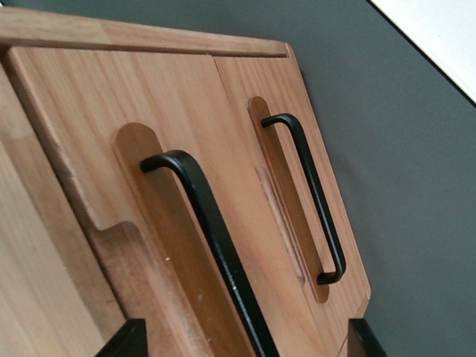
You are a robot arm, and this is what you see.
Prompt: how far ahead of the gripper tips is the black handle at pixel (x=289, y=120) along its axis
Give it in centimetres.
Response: Around 16.3 cm forward.

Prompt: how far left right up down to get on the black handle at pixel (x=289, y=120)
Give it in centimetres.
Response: Just 3.1 cm to the right and 11.0 cm up.

